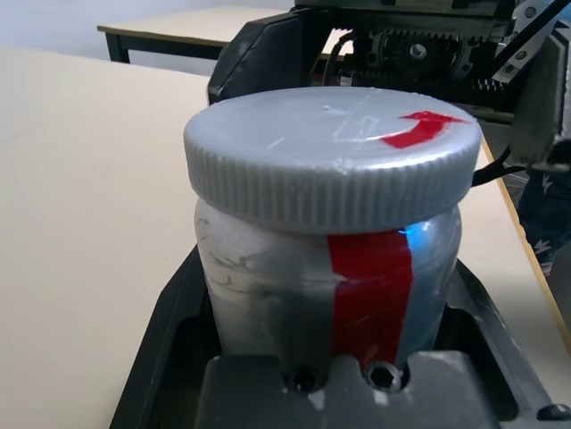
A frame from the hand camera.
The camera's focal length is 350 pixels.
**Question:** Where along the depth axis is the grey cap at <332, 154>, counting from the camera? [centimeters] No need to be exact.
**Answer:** 6

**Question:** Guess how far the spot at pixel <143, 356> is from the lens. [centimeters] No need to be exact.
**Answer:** 7

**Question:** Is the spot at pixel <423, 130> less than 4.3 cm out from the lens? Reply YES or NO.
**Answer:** NO

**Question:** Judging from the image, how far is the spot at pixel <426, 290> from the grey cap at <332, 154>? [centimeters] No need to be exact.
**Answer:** 3

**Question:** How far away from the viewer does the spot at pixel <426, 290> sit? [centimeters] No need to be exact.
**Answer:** 7

